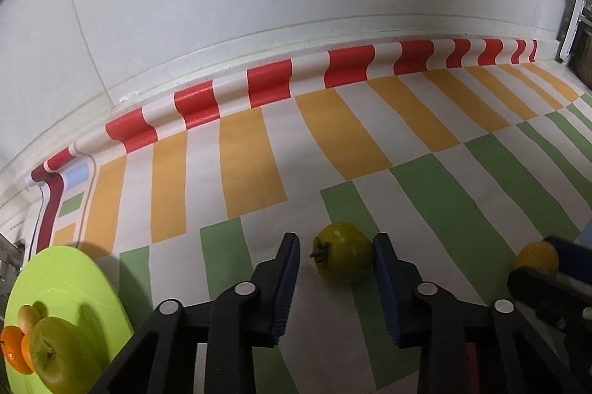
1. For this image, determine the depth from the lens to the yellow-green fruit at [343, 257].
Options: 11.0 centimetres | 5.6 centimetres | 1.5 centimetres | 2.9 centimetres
11.0 centimetres
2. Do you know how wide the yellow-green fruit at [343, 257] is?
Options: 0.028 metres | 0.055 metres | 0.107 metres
0.028 metres
